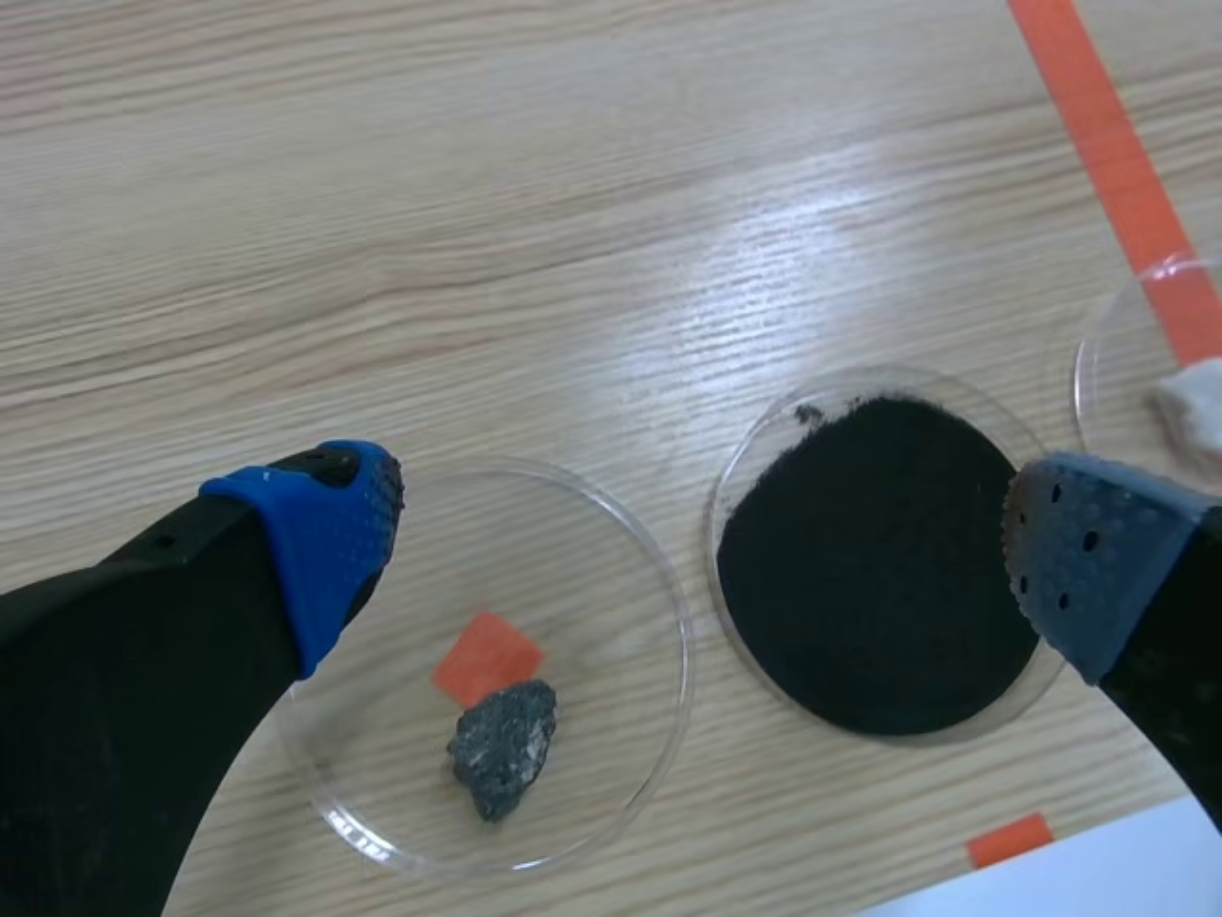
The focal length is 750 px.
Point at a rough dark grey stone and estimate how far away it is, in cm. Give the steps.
Pixel: (503, 736)
Opposite edges: (461, 781), (555, 716)
Span in pixels = √((555 - 461)² + (781 - 716)²) = 114 px
Actual span ≈ 2.5 cm
Distance = focal length × actual span / span in pixels = 750 × 2.5 / 114 = 16.4 cm
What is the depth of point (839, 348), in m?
0.202
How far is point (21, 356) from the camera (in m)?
0.190
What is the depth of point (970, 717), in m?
0.177
